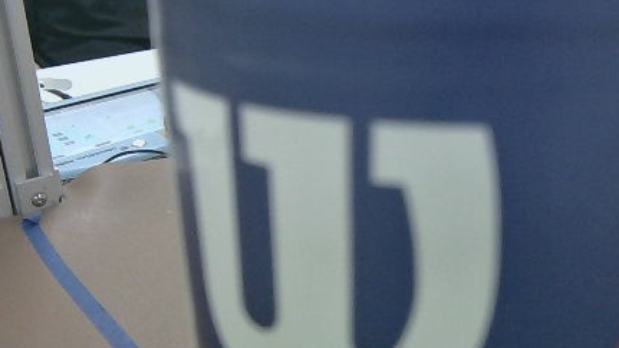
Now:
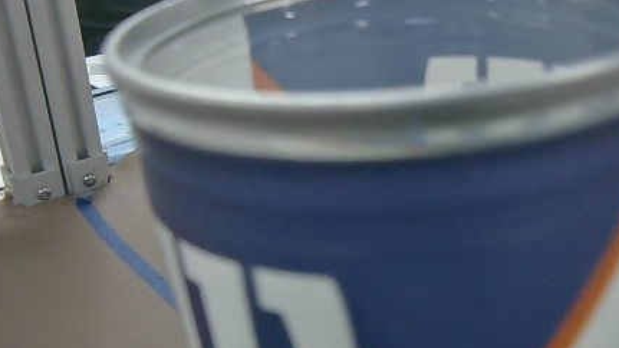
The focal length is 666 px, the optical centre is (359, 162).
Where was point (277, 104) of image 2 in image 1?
moved
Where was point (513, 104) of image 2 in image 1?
moved
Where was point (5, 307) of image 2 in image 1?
out of view
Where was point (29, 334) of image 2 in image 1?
out of view
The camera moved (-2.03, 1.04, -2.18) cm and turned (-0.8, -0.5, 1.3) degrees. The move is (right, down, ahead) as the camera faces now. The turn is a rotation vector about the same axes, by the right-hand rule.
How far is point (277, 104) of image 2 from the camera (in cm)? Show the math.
Same point in image 1: it moved, so can't triangulate
Estimated depth ≈ 13.4 cm
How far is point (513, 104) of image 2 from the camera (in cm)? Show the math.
Same point in image 1: it moved, so can't triangulate
Estimated depth ≈ 14.7 cm
